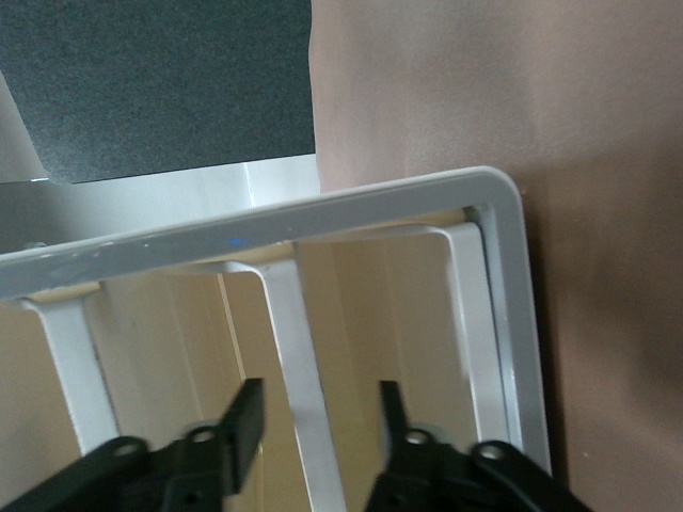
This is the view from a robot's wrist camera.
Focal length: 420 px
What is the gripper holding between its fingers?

Nothing, as far as can be seen

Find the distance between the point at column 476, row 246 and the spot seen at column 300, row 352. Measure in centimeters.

7.2 centimeters

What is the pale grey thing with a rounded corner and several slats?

It looks like a plastic frame or rack with openings between its slats.

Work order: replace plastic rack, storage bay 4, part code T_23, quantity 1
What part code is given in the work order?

T_23

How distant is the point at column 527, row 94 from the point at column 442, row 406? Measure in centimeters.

13.7 centimeters

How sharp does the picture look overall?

Somewhat soft and grainy

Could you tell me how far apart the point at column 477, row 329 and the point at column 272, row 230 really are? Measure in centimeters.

8.3 centimeters

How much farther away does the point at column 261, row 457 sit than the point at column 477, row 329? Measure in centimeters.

9.8 centimeters

